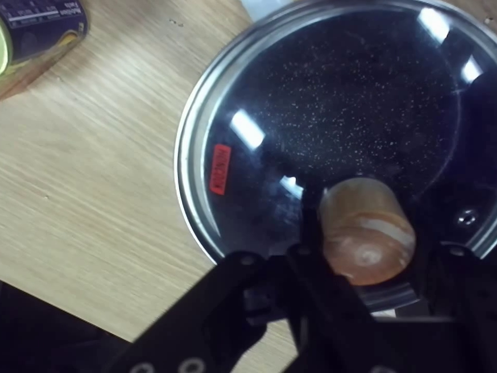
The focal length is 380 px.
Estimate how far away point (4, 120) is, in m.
0.266
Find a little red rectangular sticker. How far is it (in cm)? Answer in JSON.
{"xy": [219, 169], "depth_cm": 17.9}
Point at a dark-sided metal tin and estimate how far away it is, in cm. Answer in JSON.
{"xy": [32, 39], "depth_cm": 18.1}
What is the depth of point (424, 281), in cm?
14.0
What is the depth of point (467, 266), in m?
0.117
